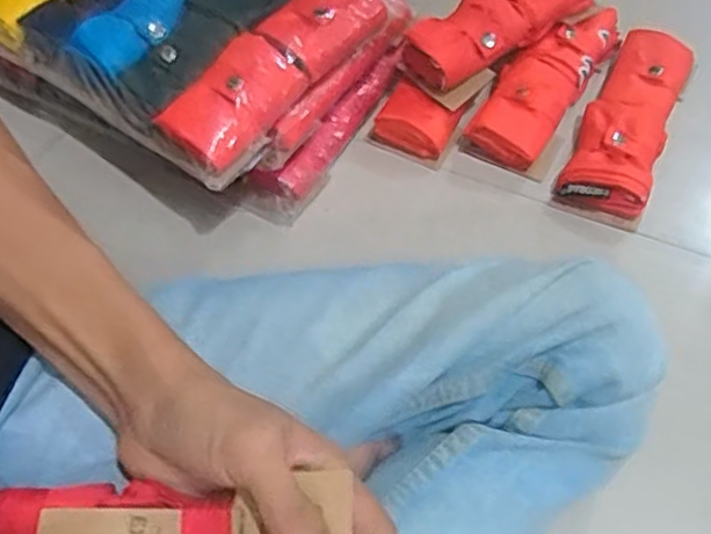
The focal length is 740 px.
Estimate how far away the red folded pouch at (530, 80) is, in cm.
63.6
